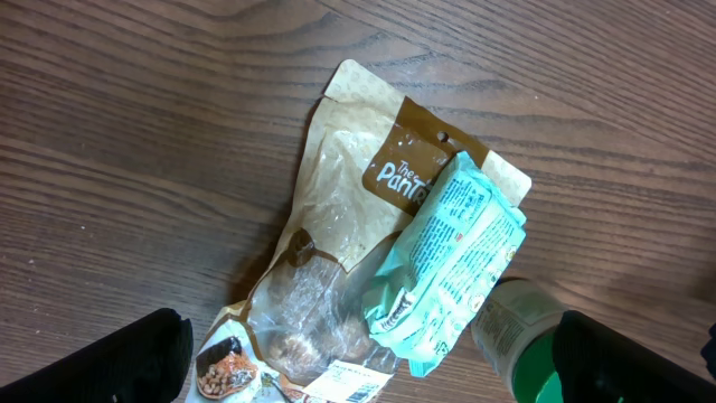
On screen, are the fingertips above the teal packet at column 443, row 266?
no
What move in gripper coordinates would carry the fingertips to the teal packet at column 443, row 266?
right 2.0 in, down 2.2 in, forward 4.1 in
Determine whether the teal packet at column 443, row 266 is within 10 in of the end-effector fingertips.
yes
